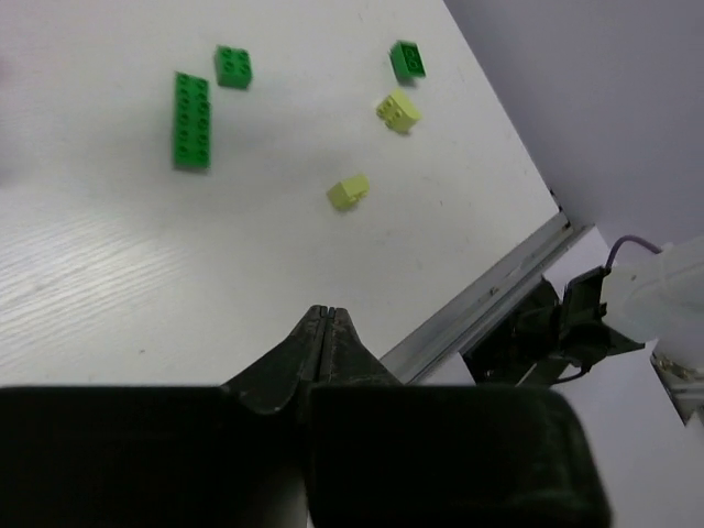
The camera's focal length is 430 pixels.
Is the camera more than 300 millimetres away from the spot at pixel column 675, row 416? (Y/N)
Y.
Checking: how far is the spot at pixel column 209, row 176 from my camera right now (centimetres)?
40.0 centimetres.
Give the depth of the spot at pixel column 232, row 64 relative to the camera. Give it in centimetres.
41.8 centimetres.
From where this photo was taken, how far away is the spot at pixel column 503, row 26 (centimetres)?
66.7 centimetres.
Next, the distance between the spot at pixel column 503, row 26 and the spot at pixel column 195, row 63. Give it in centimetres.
49.7 centimetres.
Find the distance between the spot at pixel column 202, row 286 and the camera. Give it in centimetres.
37.3 centimetres.
